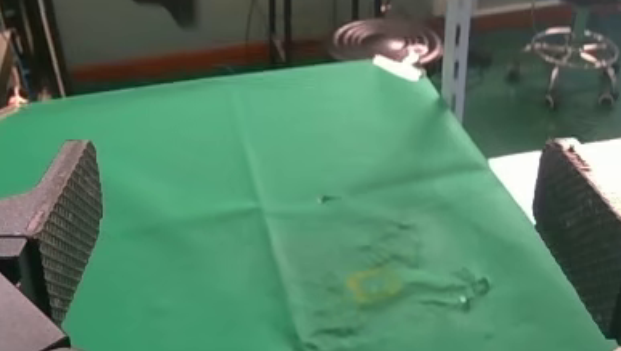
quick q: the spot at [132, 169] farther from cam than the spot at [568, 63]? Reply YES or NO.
NO

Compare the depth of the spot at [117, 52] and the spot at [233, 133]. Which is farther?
the spot at [117, 52]

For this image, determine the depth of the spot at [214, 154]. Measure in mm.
754 millimeters

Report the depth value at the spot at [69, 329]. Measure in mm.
562 millimeters

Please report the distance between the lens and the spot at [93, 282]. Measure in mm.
602 millimeters

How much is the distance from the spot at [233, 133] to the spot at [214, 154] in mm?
45 millimeters

